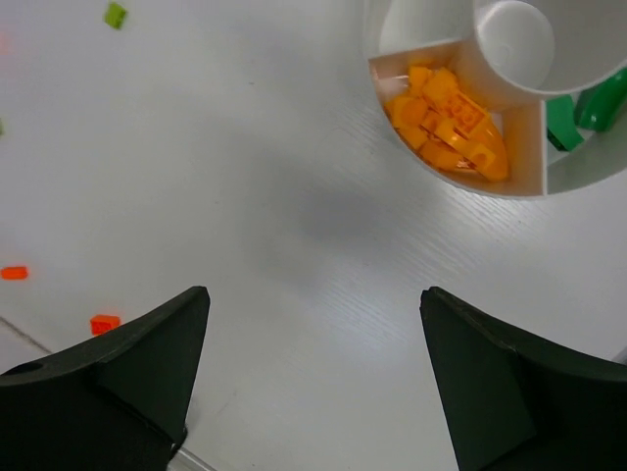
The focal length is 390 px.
[request] Lateral offset direction of the green brick located at (116,24) relative to the TCP: left or right?
[reply] Left.
[request] How much farther forward along the approach axis is the green brick located at (116,24) than the fingertips? Round it.
[reply] 9 inches.
[request] How far are you from the small red plastic brick located at (101,323)? Measure from the fingertips. Round it.
[reply] 11 inches.
